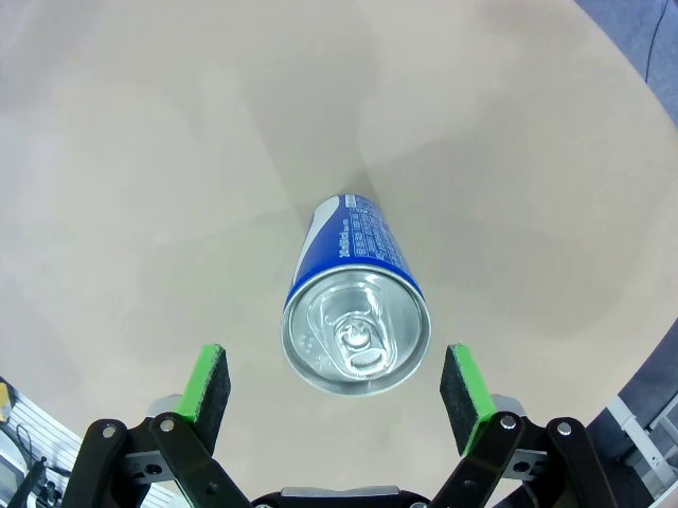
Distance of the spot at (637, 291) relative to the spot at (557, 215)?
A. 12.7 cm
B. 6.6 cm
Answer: A
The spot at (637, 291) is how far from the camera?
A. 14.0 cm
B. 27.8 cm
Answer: B
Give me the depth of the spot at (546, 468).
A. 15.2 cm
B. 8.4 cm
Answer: B
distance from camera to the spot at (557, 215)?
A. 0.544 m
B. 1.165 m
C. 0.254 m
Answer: C
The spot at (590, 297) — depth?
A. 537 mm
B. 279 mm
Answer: B
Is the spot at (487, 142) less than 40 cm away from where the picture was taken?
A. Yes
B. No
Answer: A
